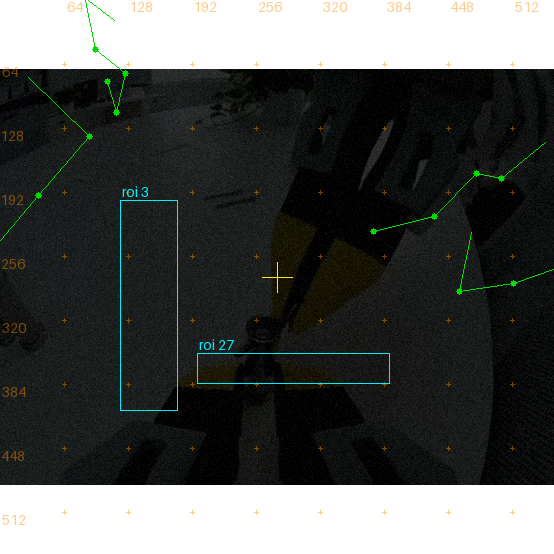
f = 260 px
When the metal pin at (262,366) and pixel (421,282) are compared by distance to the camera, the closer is the metal pin at (262,366).
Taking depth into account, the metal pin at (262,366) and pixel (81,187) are 0.40 metres apart.
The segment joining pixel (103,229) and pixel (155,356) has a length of 0.18 metres.
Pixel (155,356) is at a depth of 0.15 metres.
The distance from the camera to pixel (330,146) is 0.10 metres.
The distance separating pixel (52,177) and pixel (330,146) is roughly 0.52 metres.
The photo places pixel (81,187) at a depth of 0.31 metres.
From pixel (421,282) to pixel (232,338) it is 0.18 metres.
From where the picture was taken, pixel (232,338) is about 0.17 metres away.
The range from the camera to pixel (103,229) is 0.24 metres.
